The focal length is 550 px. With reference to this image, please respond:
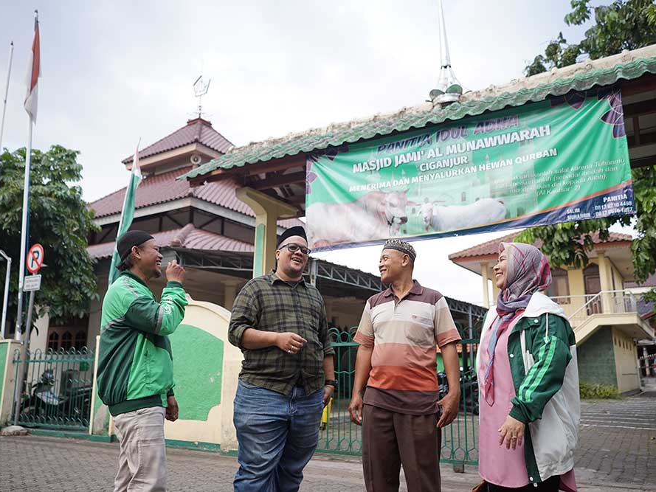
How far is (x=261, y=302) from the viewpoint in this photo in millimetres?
3088

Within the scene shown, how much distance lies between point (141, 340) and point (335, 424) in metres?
7.63

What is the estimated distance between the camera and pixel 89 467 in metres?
6.11

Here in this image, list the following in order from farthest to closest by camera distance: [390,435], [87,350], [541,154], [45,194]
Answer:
[45,194] → [87,350] → [541,154] → [390,435]

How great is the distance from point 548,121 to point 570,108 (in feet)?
0.70

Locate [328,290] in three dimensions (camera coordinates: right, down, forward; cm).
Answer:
(0, 147, 1817)

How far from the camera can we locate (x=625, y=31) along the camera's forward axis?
38.3 feet

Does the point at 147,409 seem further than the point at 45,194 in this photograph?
No

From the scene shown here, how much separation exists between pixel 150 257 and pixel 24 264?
29.1ft

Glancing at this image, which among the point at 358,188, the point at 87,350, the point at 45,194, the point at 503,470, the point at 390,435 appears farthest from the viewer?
the point at 45,194

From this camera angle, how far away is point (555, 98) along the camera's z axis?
528 centimetres

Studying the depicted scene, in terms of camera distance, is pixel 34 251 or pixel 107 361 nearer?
pixel 107 361

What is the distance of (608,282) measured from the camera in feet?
68.4

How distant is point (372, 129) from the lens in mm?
6366

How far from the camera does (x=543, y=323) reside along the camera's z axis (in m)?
2.59

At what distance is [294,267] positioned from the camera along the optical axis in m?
3.17

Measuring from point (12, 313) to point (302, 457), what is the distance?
12.0m

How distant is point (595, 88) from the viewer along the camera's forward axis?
5.08 m

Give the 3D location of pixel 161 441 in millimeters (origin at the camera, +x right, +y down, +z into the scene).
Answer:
(-847, 998, 2815)

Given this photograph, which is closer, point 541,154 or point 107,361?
point 107,361

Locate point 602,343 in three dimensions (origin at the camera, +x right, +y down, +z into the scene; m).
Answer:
(9.64, 3.42, 19.66)

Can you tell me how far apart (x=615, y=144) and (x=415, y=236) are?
2.00 meters

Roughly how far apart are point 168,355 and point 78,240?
11.8 meters
